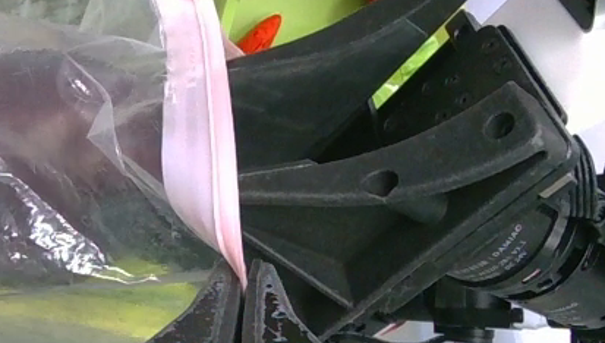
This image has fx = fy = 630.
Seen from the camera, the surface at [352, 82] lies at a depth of 8.5 inches.
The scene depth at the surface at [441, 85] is 8.0 inches.
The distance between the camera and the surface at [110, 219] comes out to 7.0 inches.
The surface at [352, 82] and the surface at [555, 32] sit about 2.5 inches from each other.
